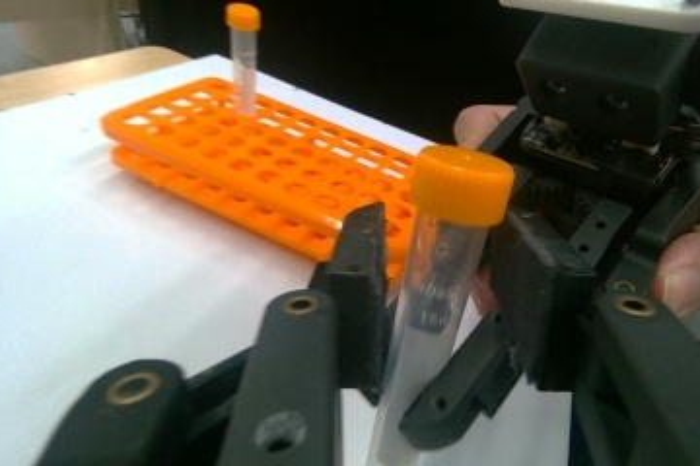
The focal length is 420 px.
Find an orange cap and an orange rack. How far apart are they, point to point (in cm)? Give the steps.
Orange cap: pixel (463, 179), depth ≈ 8.5 cm
Orange rack: pixel (277, 169), depth ≈ 29.6 cm
Gap across the image ≈ 10.3 cm
Depth gap = 29.6 - 8.5 = 21.1 cm
Total distance = √(gap across the image² + depth gap²) = √(10.3² + 21.1²) = 23.5 cm
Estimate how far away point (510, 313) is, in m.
0.088
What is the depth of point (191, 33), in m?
1.271
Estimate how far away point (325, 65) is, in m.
1.179
